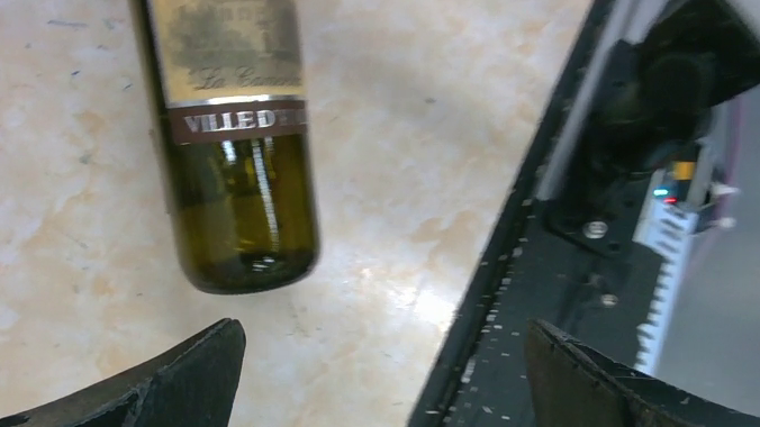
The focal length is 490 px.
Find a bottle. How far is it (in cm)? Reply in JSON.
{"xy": [219, 44], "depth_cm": 19.5}
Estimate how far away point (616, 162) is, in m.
0.367
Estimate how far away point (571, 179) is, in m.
0.376
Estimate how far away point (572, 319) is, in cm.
34.9
